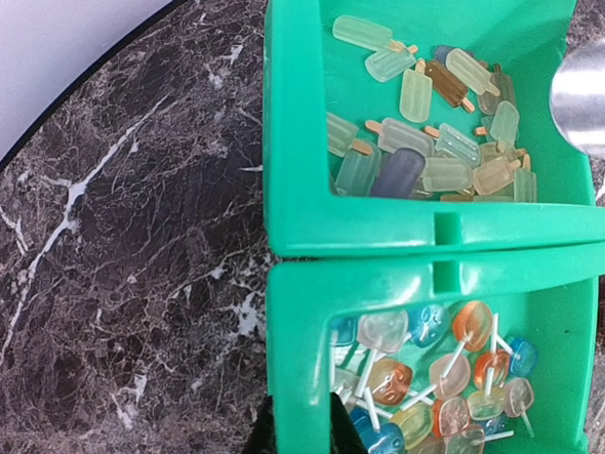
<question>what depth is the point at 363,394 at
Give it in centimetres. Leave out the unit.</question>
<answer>13.0</answer>
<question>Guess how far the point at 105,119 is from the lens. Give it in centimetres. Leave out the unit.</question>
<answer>23.8</answer>
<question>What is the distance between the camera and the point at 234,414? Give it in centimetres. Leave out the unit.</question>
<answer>19.6</answer>
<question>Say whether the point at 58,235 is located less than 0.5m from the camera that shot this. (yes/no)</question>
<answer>Yes</answer>
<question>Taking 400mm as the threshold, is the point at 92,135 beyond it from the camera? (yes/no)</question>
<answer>No</answer>
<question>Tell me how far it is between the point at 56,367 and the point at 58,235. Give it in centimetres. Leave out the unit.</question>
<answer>10.0</answer>
